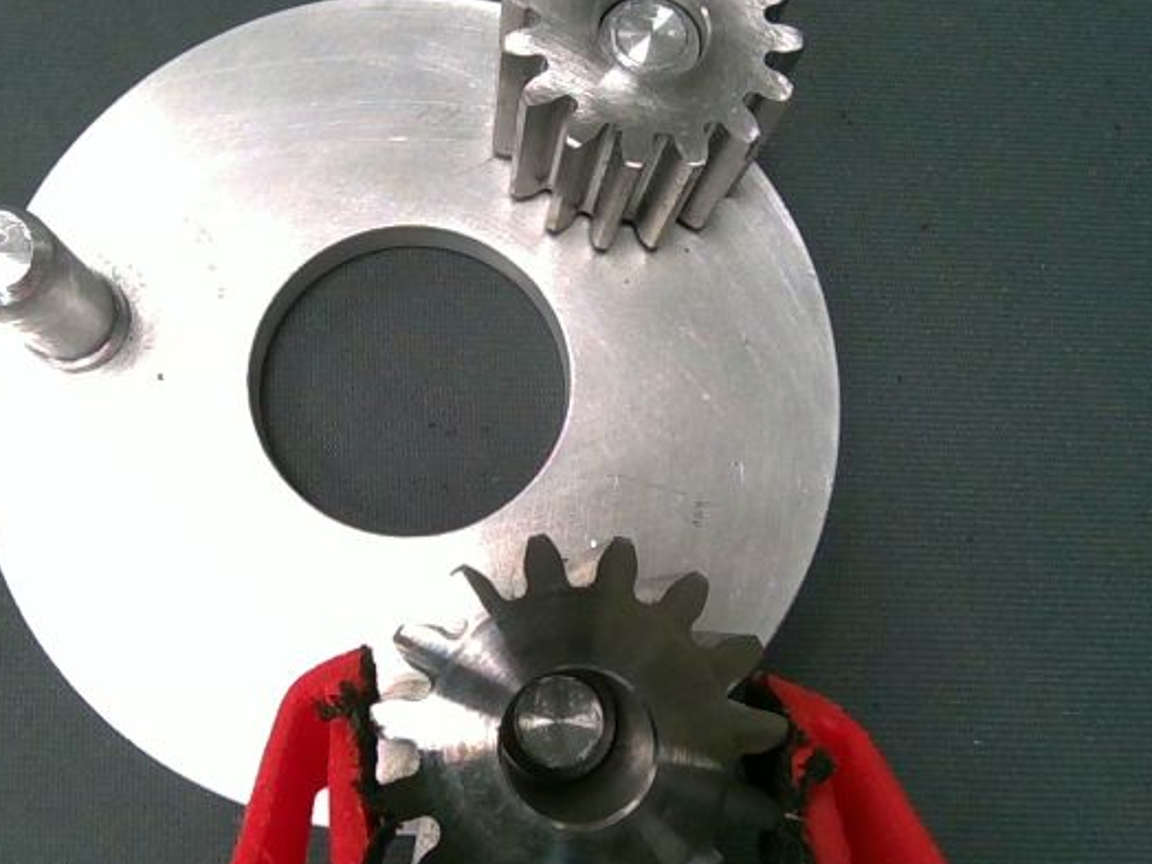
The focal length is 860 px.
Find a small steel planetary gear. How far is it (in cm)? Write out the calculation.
Pixel: (647, 56)
Edge pixels: (497, 98), (790, 98)
Span in the image = 790 - 497 = 293 px
Real span ≈ 3.9 cm
Depth = focal length · real span / span in the image = 860 · 3.9 / 293 = 11.4 cm
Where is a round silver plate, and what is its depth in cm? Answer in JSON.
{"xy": [319, 135], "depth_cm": 13.3}
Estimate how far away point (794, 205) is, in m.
0.143
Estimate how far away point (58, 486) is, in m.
0.124
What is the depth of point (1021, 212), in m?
0.144
